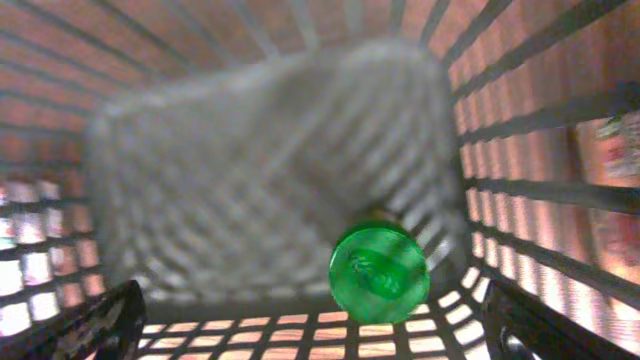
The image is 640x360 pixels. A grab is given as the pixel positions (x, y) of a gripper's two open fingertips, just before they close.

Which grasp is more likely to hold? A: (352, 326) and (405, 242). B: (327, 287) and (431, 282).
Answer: B

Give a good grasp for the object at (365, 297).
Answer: [[318, 264], [437, 260]]

